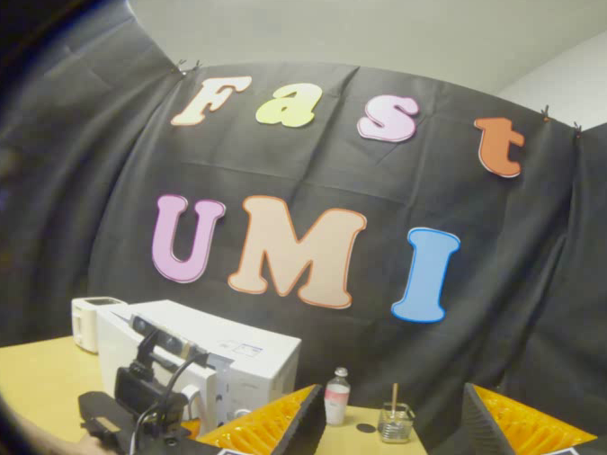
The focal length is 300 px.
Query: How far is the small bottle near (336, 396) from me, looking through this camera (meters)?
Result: 0.615 meters
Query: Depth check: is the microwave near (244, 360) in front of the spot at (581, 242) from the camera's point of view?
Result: yes
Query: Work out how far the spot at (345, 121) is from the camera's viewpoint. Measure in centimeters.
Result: 93.6 centimeters
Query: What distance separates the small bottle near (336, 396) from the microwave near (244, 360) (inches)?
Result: 12.0 inches
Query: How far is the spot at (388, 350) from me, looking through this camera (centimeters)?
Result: 75.1 centimeters
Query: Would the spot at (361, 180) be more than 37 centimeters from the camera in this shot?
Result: yes
